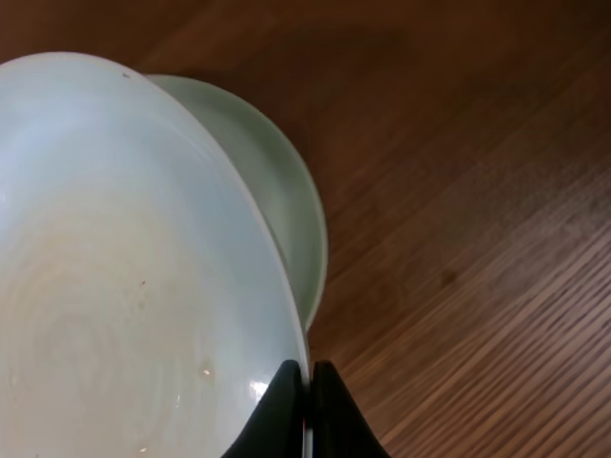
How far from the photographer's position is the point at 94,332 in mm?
130

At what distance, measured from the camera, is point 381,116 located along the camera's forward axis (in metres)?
0.240

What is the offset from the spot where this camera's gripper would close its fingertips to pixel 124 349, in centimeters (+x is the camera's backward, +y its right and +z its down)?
(-3.3, -5.6, 0.3)

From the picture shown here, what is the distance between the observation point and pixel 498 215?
23.9 centimetres

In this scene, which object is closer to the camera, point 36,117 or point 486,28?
point 36,117

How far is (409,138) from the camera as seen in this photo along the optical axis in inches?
9.44

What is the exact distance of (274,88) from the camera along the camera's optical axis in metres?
0.241

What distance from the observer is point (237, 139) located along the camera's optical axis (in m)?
0.230

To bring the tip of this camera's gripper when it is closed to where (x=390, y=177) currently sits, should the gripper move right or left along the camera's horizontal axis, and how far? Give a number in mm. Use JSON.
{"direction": "right", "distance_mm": 49}

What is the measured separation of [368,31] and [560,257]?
17.3 centimetres

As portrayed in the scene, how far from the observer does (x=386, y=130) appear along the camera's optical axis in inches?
9.44

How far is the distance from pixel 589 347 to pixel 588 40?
180mm

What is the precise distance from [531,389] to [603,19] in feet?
0.726

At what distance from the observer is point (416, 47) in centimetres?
24.0

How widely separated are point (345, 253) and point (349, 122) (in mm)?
76

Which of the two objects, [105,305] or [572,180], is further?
[572,180]

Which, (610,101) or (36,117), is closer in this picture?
(36,117)

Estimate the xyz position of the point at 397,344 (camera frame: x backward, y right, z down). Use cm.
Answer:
(-23.9, 5.3, 6.7)

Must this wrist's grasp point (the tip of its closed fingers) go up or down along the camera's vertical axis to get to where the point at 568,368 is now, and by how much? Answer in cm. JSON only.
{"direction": "down", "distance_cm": 4.6}

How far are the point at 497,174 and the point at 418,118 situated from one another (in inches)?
2.22

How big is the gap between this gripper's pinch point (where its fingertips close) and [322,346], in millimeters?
149

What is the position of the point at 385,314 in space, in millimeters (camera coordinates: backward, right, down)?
(-239, 46, 50)

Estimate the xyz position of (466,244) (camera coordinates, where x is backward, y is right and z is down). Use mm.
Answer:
(-239, 93, 9)

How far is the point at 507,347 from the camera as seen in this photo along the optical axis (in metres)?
0.238

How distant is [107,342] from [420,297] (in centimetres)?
16.9
